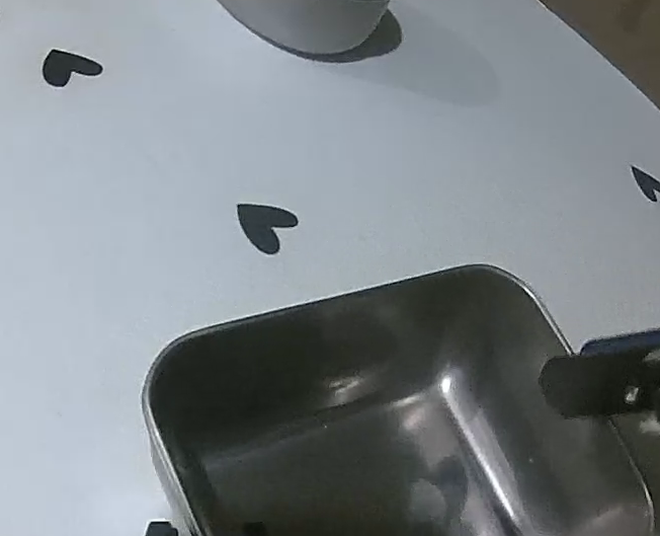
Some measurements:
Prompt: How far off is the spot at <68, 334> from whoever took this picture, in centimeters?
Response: 22.0

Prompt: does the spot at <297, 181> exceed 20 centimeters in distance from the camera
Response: Yep.

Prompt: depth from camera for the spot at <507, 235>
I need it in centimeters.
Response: 32.7

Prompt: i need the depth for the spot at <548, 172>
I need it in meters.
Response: 0.373

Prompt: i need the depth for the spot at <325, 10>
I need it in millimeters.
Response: 332

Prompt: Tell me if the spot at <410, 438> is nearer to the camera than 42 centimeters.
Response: Yep.

